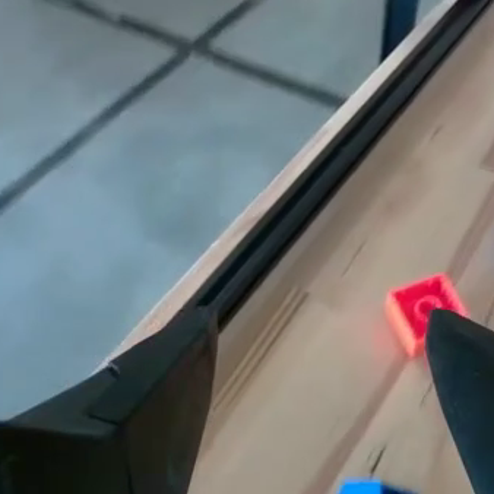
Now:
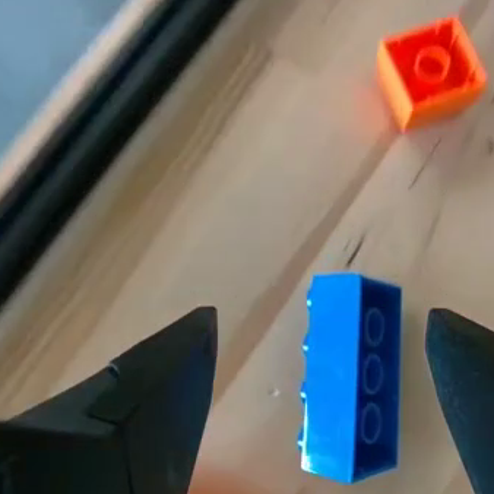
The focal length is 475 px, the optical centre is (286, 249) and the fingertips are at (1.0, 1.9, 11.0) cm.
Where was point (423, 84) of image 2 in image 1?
[423, 322]
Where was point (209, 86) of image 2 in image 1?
[260, 318]
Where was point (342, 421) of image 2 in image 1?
out of view
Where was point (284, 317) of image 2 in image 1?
out of view
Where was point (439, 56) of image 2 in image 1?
[433, 302]
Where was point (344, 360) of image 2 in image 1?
out of view
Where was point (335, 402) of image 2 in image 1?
out of view
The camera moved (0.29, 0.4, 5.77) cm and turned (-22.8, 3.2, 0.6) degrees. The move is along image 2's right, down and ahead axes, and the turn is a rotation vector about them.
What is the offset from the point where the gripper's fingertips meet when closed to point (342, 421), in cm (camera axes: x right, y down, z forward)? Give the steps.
Same point in image 1: out of view, so can't triangulate
Estimated depth ~ 14.8 cm
Right of the camera = (x - centre x) * depth / focal length = (342 - 286) * 14.8 / 475 = 1.7 cm
Down from the camera = (y - centre y) * depth / focal length = (421 - 249) * 14.8 / 475 = 5.4 cm
From the fingertips = (right, down, depth) - fingertips = (1.7, 5.4, 14.8) - (1.0, 1.9, 11.0) = (0.7, 3.5, 3.8) cm
Between the fingers? no
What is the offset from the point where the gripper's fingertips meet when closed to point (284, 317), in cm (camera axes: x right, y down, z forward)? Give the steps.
Same point in image 1: out of view, so can't triangulate
Estimated depth ~ 18.8 cm
Right of the camera = (x - centre x) * depth / focal length = (284 - 286) * 18.8 / 475 = -0.1 cm
Down from the camera = (y - centre y) * depth / focal length = (317 - 249) * 18.8 / 475 = 2.7 cm
From the fingertips = (right, down, depth) - fingertips = (-0.1, 2.7, 18.8) - (1.0, 1.9, 11.0) = (-1.1, 0.8, 7.8) cm
Between the fingers? no
